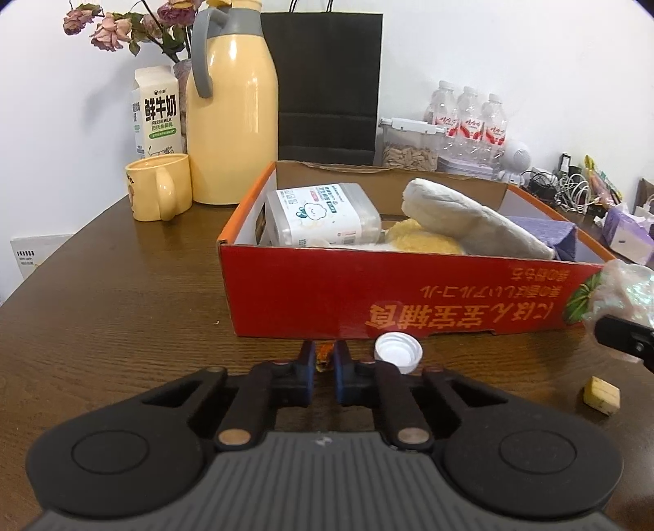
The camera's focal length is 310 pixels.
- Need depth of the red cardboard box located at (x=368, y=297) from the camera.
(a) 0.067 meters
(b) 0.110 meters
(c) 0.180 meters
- (c) 0.180 meters
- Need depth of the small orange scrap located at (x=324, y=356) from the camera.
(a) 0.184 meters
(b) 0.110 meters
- (a) 0.184 meters
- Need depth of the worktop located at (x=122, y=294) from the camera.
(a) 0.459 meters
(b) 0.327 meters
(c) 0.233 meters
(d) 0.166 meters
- (c) 0.233 meters
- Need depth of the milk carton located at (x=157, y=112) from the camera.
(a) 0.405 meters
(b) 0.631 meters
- (a) 0.405 meters
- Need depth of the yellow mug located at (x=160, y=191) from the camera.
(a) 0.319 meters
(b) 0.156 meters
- (a) 0.319 meters
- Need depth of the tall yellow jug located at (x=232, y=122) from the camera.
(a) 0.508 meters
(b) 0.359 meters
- (b) 0.359 meters
